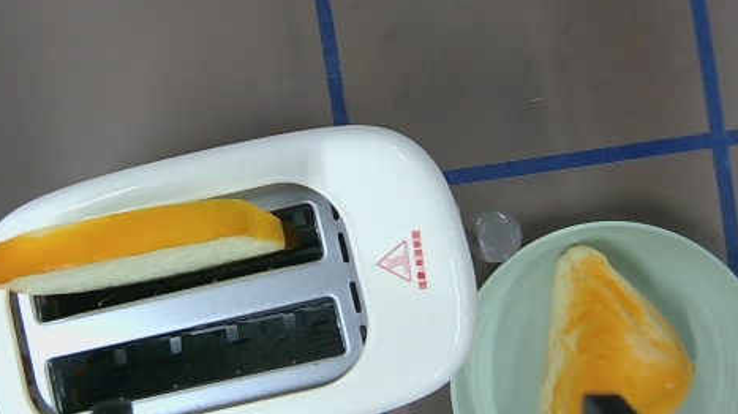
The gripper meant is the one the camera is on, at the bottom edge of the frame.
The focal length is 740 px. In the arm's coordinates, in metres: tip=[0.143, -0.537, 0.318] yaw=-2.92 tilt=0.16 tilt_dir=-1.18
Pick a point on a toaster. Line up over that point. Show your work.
Toaster: pixel (329, 331)
Where the gripper would land: (338, 299)
Offset right in the picture ≈ -0.004 m
Offset up in the picture ≈ -0.019 m
Picture right, in the arm's axes = (cos(yaw), sin(yaw)) = (cos(-2.92), sin(-2.92)) = (-0.976, -0.220)
Picture up, in the arm's axes = (-sin(yaw), cos(yaw)) = (0.220, -0.976)
Move = offset right × picture right + offset up × picture up = -0.004 × (-0.976, -0.220) + (-0.019) × (0.220, -0.976) = (0.000, 0.019) m
New position = tip + move = (0.143, -0.537) + (0.000, 0.019) = (0.143, -0.518) m
Distance to move = √(0.000² + 0.019²) = 0.019 m
Lined up to begin with (within 0.02 m)? 0.019 < 0.02, so yes
